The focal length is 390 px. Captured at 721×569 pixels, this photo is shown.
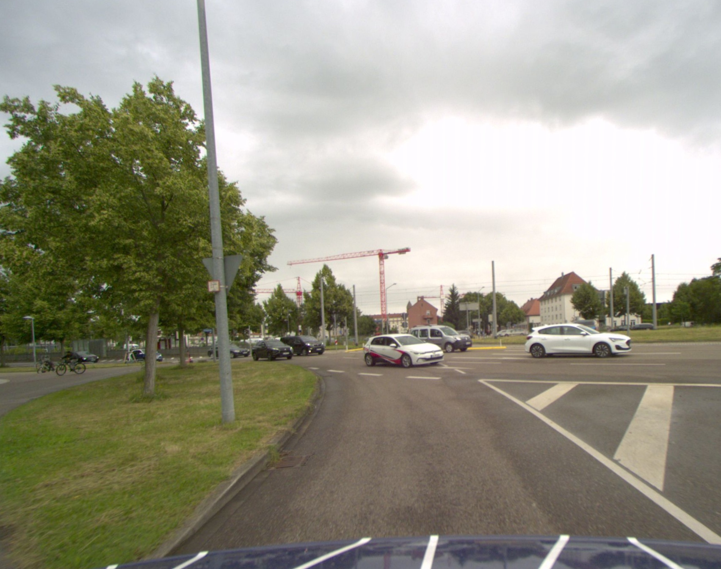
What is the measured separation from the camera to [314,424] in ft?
24.5

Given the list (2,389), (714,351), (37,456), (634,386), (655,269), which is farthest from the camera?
(655,269)

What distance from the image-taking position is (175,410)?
10278mm

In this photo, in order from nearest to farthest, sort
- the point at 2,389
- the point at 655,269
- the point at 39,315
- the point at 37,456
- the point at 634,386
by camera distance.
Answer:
1. the point at 37,456
2. the point at 634,386
3. the point at 2,389
4. the point at 655,269
5. the point at 39,315

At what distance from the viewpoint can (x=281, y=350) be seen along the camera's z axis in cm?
3139

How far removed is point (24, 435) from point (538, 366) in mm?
13849

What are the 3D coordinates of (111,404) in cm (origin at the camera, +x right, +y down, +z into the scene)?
(-705, 359, 1249)

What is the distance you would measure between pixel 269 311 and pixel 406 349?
63535mm

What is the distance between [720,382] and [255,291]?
21238 millimetres

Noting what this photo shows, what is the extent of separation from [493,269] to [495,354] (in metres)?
22.2

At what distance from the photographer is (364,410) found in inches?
330

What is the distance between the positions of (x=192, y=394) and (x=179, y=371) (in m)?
14.9

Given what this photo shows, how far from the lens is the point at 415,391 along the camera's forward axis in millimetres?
10282

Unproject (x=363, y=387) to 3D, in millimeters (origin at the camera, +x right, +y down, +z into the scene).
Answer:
(158, 3261, 12119)

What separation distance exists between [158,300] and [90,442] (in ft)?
16.3

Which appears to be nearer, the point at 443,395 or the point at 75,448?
the point at 75,448

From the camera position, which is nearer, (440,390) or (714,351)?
(440,390)

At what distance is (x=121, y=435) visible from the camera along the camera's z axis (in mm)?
8043

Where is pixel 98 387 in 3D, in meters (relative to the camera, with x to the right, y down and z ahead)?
(-10.89, 4.58, 18.56)

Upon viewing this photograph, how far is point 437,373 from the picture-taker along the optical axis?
14.1 metres

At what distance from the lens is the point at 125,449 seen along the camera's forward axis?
22.3ft

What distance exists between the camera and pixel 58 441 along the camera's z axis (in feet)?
26.0

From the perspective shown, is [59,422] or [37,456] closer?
[37,456]
